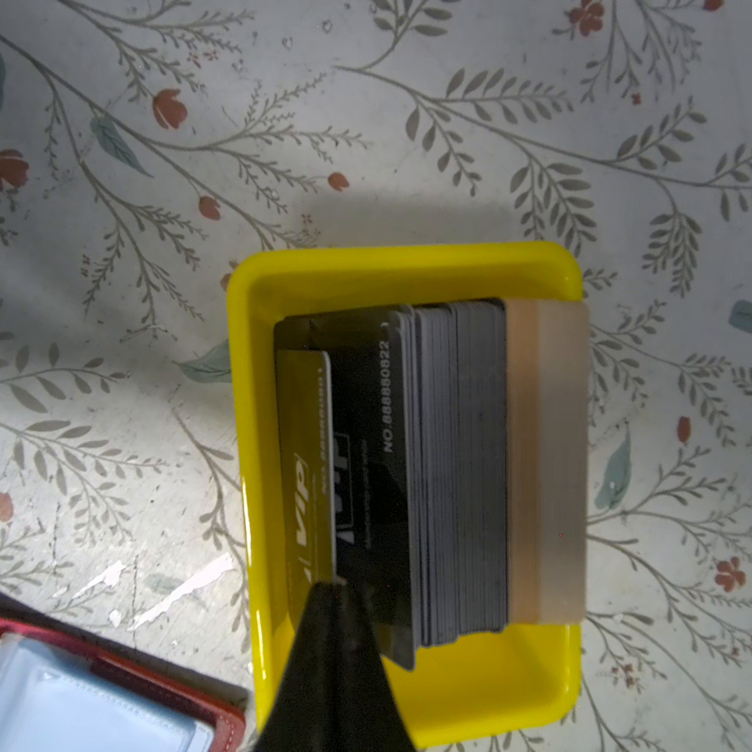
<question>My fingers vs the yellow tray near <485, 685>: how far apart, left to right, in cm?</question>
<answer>right: 4.6</answer>
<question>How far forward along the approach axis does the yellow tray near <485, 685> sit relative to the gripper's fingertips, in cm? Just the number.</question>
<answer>1.6</answer>
